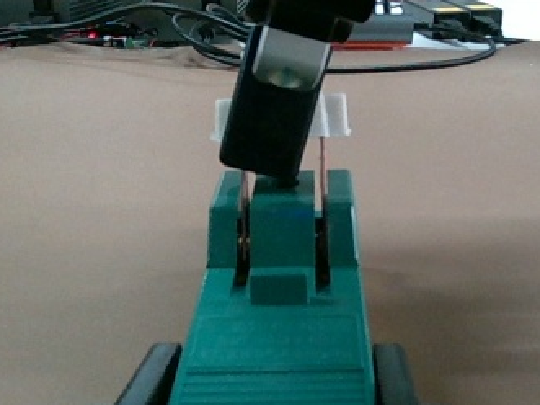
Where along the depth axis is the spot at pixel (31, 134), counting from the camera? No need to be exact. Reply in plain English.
The spot at pixel (31, 134) sits about 397mm away.
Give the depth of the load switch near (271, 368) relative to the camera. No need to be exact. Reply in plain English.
Approximately 141mm.
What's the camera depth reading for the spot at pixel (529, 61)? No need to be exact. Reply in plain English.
Around 538mm.
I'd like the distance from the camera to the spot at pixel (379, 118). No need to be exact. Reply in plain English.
Estimated at 405mm.
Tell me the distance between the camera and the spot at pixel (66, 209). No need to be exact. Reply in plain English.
Looks like 296mm.
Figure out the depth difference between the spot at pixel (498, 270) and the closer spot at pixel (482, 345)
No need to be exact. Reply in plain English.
39mm.
